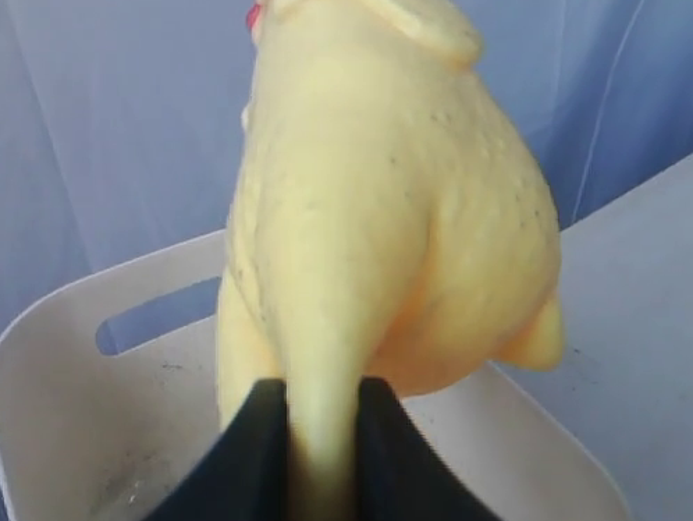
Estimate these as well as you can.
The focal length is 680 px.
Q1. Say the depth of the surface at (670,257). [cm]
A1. 58.8

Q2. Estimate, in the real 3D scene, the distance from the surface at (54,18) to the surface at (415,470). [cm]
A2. 34.5

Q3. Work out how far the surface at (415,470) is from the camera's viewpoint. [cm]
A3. 8.7

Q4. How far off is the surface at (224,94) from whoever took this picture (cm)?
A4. 43.5

